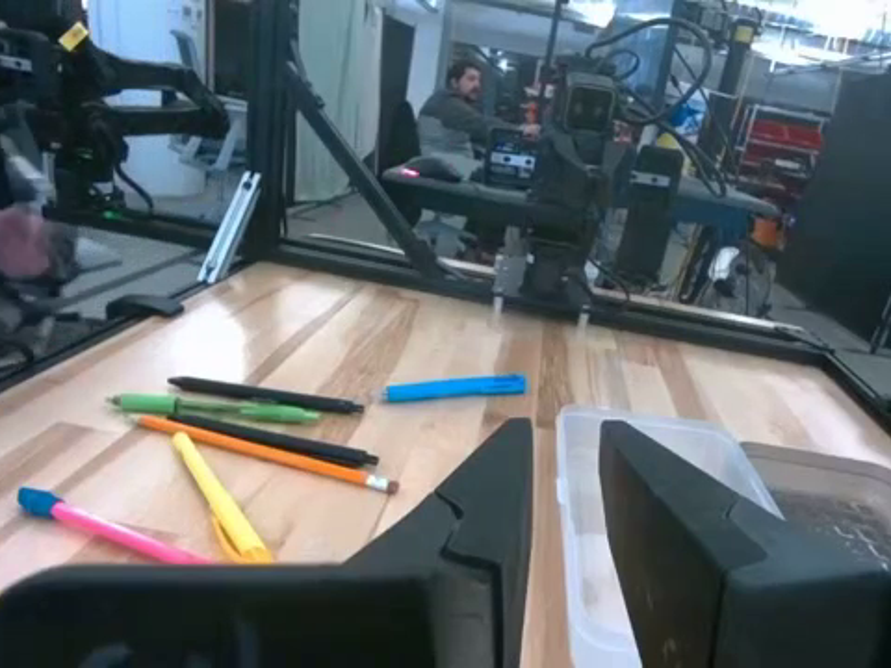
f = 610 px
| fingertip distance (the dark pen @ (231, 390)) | 40 cm. |
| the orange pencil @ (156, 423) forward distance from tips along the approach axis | 25 cm. |
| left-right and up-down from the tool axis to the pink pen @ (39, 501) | Left: 25 cm, then down: 13 cm. |
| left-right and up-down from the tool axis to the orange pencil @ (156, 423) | Left: 24 cm, then down: 14 cm. |
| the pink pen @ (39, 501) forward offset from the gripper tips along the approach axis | 16 cm. |
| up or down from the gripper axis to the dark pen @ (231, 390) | Down. |
